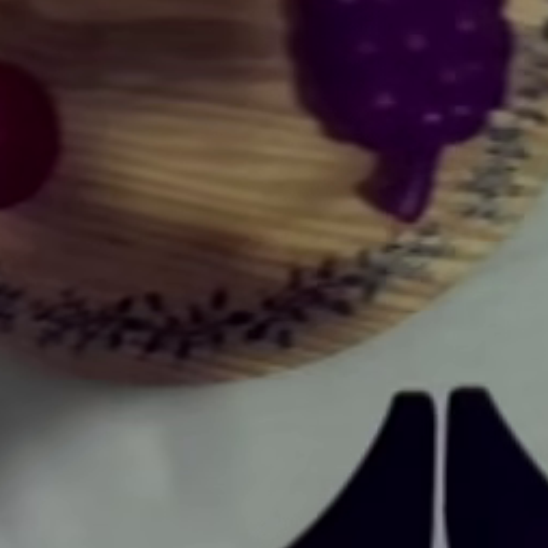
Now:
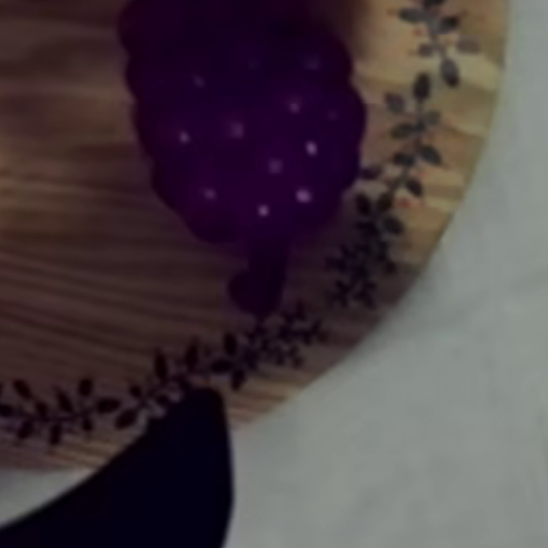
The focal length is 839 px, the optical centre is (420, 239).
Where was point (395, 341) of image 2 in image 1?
[510, 264]
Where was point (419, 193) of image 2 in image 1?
[543, 123]
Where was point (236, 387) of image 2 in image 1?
[366, 300]
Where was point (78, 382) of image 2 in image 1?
[211, 295]
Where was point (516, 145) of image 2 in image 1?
out of view
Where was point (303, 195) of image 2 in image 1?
[462, 110]
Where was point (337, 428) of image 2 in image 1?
[453, 345]
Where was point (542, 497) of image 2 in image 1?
out of view
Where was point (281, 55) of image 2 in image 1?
out of view
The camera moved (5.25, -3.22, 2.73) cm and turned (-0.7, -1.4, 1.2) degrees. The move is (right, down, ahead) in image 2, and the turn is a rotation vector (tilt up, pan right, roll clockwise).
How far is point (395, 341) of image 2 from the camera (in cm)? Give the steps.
Same point in image 1: (510, 264)
Lens distortion: small
With the camera's turn undone = (510, 264) rotated by (0.7, 1.4, -1.2) degrees = (531, 252)
Disparity in x = 531 − 395 = 136 px
Pixels from centre = 531 − 420 = 111 px
Depth = (focal length × move right − pixels from centre × move ahead) / disparity = (839 × 5.25 − 111 × 2.73) / 136 = (4404.75 − 303.03) / 136 = 4101.72 / 136 = 30.2 cm
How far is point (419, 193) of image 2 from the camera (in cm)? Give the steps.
Same point in image 1: (543, 123)
Lens distortion: small
With the camera's turn undone = (543, 123) rotated by (0.7, 1.4, -1.2) degrees = (562, 109)
Disparity in x = 562 − 419 = 143 px
Pixels from centre = 562 − 420 = 142 px
Depth = (focal length × move right − pixels from centre × move ahead) / disparity = (839 × 5.25 − 142 × 2.73) / 143 = (4404.75 − 387.66) / 143 = 4017.09 / 143 = 28.1 cm
